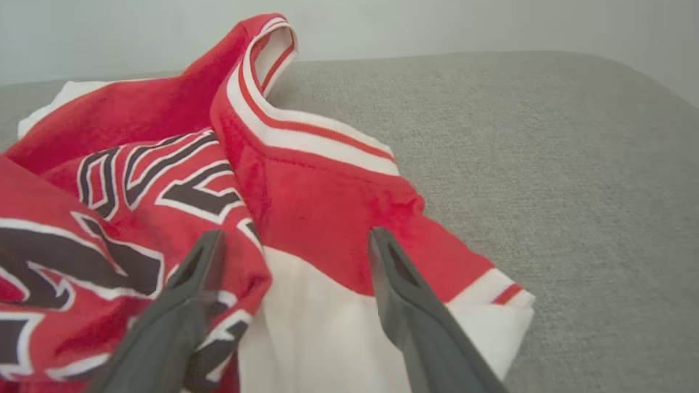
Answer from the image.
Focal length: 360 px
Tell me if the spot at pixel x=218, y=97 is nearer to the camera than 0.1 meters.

No

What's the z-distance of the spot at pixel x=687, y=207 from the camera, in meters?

0.190

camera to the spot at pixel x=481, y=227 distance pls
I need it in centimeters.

16.8

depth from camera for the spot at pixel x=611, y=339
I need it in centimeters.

13.2

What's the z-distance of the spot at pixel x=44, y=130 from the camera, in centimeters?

17.0

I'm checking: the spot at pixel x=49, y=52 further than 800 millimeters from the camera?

No

